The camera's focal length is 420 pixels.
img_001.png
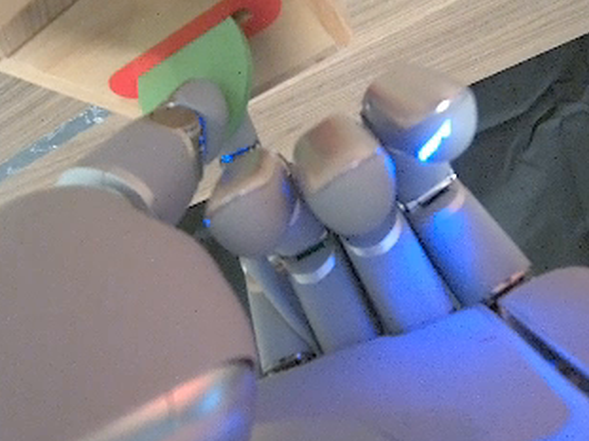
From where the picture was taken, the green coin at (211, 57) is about 13 centimetres away.
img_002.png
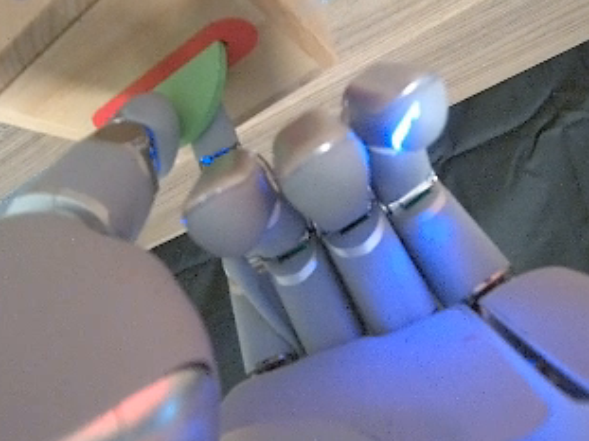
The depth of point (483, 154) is 47 centimetres.
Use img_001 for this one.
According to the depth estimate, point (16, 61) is 13 centimetres from the camera.
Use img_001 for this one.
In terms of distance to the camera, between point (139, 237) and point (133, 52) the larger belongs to point (133, 52).
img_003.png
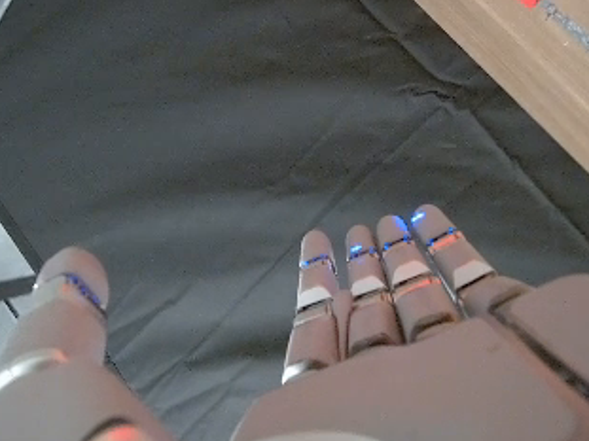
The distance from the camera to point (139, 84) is 80 centimetres.
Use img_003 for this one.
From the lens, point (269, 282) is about 73 centimetres away.
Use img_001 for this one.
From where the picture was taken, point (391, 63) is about 38 centimetres away.
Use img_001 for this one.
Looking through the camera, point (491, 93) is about 47 centimetres away.
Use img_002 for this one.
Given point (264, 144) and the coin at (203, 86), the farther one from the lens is point (264, 144).
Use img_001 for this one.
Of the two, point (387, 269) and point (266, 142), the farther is point (266, 142).
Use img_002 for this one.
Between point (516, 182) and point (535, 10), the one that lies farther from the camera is point (516, 182).
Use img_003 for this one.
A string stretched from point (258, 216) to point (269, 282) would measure 11 centimetres.
